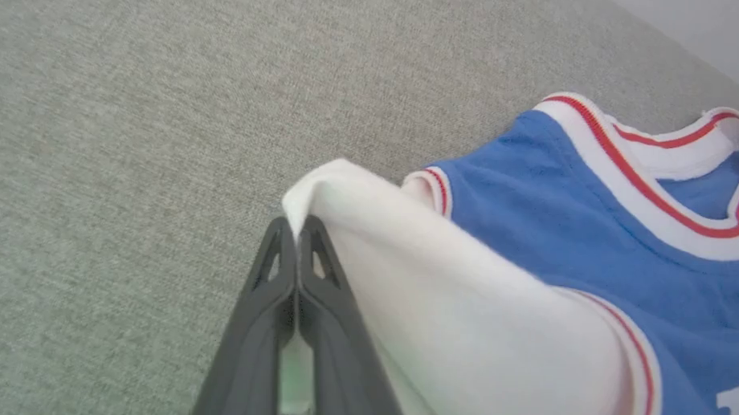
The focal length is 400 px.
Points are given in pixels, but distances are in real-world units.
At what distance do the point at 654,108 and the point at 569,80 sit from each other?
0.201ft

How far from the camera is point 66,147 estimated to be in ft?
0.345

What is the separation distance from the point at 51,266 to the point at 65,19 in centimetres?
8.6

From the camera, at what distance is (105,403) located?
0.319 ft

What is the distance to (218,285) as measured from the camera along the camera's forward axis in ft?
0.371

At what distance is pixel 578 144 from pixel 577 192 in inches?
0.76

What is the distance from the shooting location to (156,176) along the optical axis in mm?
113

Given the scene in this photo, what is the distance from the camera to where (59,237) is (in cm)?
9.9

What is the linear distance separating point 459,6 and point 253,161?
142 mm

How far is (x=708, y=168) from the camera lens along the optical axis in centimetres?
21.2

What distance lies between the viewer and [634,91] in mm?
233

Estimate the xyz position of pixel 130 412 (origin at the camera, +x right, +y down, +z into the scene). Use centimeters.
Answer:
(-6.2, 5.4, 9.9)

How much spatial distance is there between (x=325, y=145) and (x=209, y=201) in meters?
0.045

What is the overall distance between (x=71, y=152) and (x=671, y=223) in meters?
0.225

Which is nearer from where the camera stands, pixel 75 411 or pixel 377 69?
pixel 75 411

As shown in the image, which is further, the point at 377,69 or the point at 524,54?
the point at 524,54

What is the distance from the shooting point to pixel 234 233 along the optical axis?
0.119m

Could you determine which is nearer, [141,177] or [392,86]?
[141,177]

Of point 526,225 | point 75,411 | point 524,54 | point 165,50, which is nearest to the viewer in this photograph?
point 75,411

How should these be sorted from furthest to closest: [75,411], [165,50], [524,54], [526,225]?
1. [524,54]
2. [526,225]
3. [165,50]
4. [75,411]

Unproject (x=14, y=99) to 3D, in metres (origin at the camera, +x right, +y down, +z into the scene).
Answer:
(-0.109, -0.033, 0.103)

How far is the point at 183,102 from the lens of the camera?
0.404 feet

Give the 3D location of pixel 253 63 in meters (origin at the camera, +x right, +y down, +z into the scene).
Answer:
(-0.043, -0.053, 0.139)
